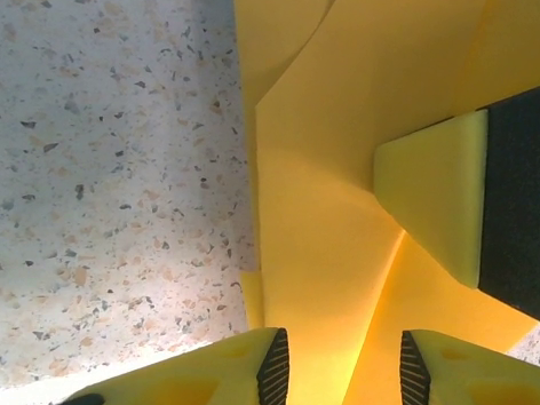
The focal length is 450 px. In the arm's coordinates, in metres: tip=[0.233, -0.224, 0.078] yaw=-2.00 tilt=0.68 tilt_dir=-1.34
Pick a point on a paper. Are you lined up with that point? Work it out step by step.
Paper: pixel (334, 249)
Where the gripper would land if it went straight down: (240, 275)
Error right in the image ≈ 0.028 m
Error up in the image ≈ 0.008 m
Image right, in the arm's axes = (cos(yaw), sin(yaw)) = (cos(-2.00), sin(-2.00)) = (-0.416, -0.909)
Image up, in the arm's axes = (-sin(yaw), cos(yaw)) = (0.909, -0.416)
Move = error right × image right + error up × image up = 0.028 × (-0.416, -0.909) + 0.008 × (0.909, -0.416) = (-0.004, -0.029) m
Target = tip + move = (0.233, -0.224) + (-0.004, -0.029) = (0.229, -0.253) m
Distance to move = √((-0.004)² + (-0.029)²) = 0.029 m
Lined up (within 0.02 m)? 0.029 ≥ 0.02, so no
